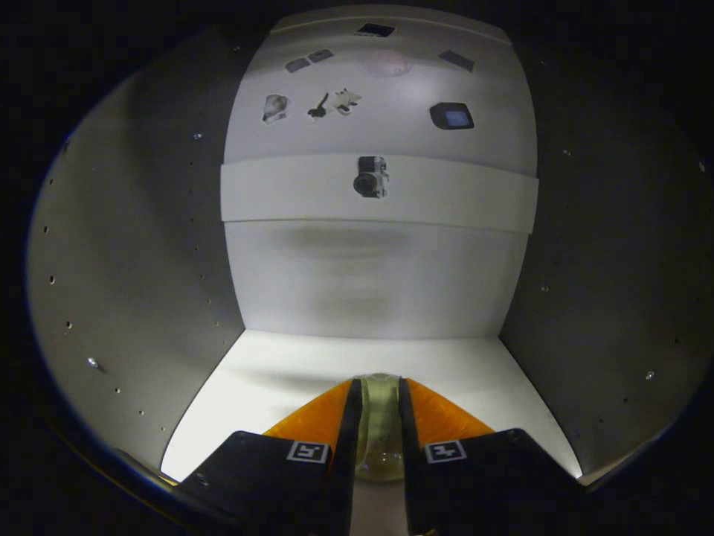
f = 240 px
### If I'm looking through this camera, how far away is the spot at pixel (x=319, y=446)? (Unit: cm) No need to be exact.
6 cm

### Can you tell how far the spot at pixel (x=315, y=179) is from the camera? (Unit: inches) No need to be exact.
9 in

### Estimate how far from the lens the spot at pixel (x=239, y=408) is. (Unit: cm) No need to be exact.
17 cm

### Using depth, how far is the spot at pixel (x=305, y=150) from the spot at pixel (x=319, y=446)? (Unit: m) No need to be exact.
0.25 m

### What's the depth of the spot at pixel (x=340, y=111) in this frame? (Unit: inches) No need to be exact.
8 in

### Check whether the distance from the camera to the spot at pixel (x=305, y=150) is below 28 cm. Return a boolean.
true

